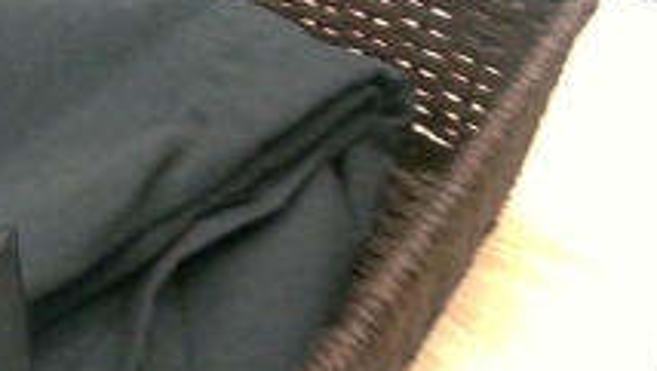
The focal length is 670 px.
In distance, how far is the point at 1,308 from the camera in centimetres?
7.5

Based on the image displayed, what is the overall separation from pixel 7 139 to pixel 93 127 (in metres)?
0.030

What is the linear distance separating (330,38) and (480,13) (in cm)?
8.2

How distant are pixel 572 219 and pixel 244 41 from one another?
0.561 ft

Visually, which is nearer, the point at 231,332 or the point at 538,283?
the point at 231,332

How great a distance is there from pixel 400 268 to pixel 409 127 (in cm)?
12.6

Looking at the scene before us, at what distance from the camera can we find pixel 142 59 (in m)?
0.268

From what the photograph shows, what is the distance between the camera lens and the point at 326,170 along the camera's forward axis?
0.269m

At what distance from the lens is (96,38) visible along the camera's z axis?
10.21 inches

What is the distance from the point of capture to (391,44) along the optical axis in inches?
12.22

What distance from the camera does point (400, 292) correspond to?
18.3 centimetres

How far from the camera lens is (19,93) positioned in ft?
0.785

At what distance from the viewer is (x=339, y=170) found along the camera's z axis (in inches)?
10.97

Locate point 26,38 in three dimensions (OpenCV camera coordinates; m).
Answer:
(-0.114, -0.055, 0.246)

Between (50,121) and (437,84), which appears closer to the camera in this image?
(50,121)

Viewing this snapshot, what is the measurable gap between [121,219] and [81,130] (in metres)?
0.048

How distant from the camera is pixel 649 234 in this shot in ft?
1.025

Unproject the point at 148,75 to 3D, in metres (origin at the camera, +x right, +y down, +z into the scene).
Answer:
(-0.072, -0.044, 0.265)

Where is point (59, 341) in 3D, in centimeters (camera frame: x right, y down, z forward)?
(-8.7, 5.0, 20.9)

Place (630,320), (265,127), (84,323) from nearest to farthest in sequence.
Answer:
1. (84,323)
2. (265,127)
3. (630,320)

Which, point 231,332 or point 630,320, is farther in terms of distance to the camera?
point 630,320

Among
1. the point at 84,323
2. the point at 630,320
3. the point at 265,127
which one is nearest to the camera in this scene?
the point at 84,323

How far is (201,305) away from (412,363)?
0.311 feet
